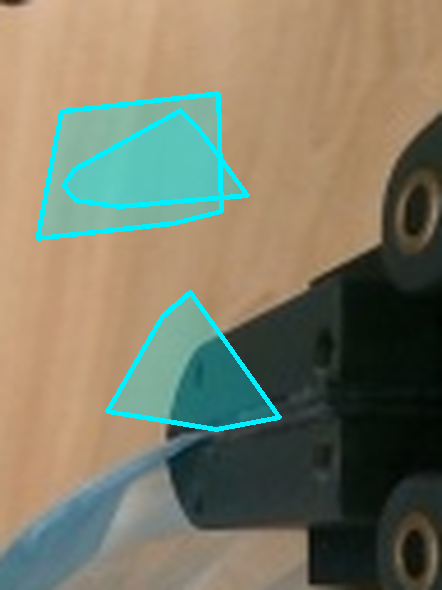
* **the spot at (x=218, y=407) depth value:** 10.3 cm
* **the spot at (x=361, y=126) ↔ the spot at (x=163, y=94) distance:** 6.7 cm
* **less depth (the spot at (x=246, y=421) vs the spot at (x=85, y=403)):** the spot at (x=246, y=421)
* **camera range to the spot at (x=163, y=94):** 29.5 cm
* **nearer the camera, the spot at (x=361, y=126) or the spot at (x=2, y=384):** the spot at (x=361, y=126)
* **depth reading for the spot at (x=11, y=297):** 34.5 cm
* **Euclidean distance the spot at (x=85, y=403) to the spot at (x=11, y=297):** 4.9 cm
